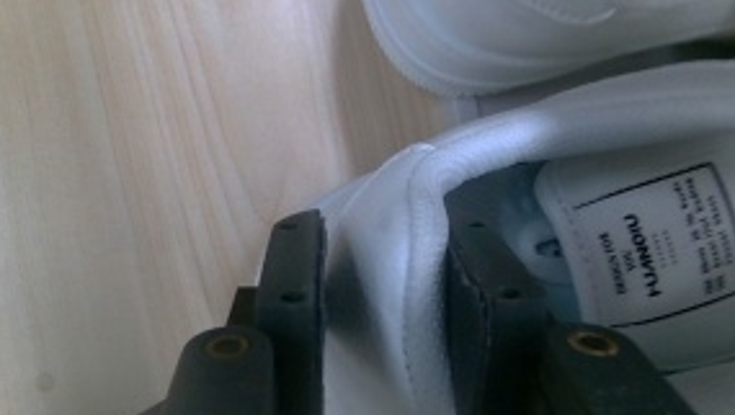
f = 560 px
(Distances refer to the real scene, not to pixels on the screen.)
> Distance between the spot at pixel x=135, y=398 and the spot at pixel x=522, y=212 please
about 14.3 centimetres
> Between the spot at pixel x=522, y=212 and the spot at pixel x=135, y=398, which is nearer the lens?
the spot at pixel x=522, y=212
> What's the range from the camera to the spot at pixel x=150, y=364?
about 19.1 centimetres
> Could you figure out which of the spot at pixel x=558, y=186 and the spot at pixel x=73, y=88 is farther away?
the spot at pixel x=73, y=88
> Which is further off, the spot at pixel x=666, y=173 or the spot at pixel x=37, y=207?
the spot at pixel x=37, y=207
